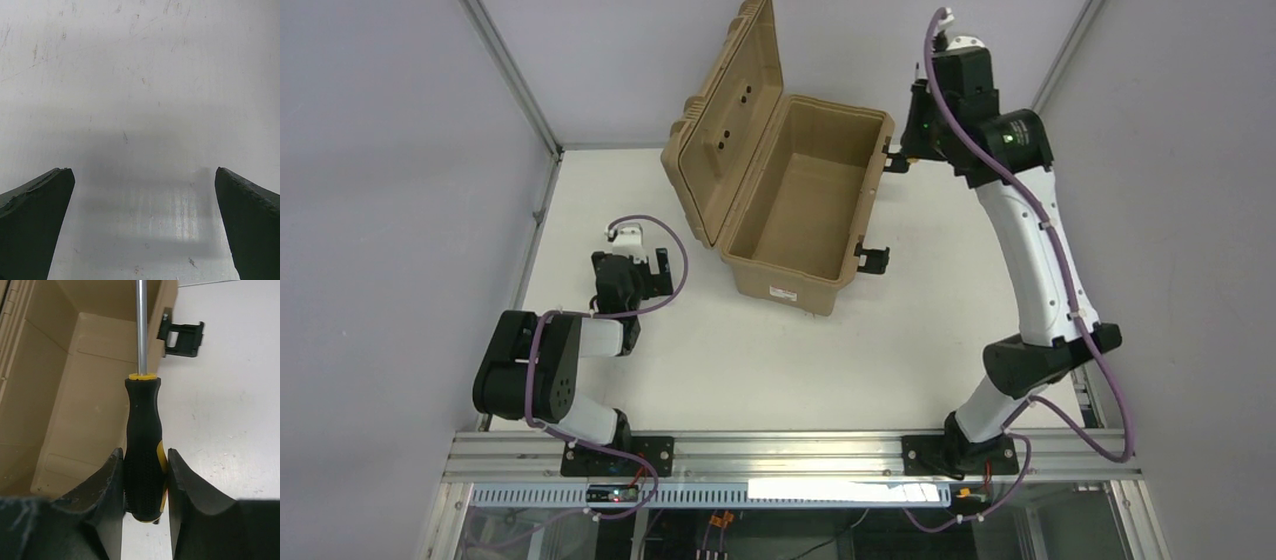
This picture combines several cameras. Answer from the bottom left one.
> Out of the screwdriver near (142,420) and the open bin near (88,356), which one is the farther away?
the open bin
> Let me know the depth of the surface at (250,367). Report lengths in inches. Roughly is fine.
20 in
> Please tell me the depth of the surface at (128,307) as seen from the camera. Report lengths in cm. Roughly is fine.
49 cm
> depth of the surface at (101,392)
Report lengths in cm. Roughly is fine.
54 cm
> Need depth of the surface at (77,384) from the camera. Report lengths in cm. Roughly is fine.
55 cm
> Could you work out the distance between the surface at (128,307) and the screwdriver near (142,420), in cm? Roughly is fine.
42 cm
